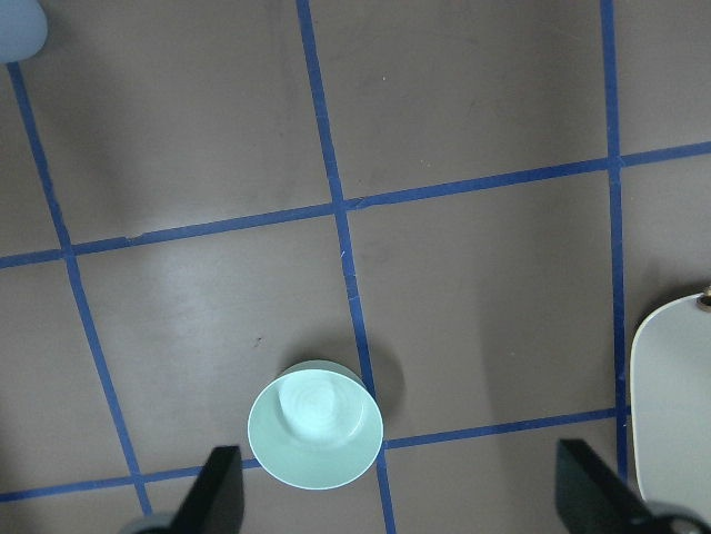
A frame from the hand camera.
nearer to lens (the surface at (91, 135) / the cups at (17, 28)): the cups at (17, 28)
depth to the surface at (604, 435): 506 millimetres
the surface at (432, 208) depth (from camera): 448 millimetres
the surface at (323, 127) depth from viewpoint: 430 millimetres
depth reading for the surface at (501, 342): 480 millimetres
